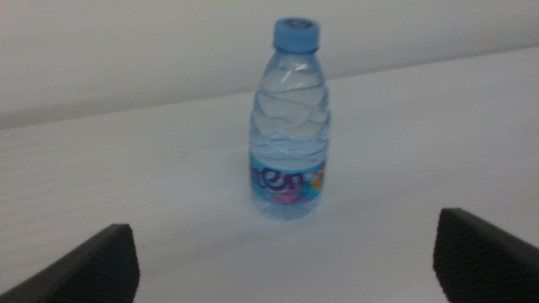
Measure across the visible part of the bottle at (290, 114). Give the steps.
Real span ~ 16.2 cm
Endpoints: (283, 219), (297, 17)
Span in the image = sqrt((297 - 283)**2 + (219 - 17)**2) = 202 px
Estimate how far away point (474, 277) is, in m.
0.100
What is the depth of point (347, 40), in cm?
59.0
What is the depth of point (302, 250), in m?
0.322
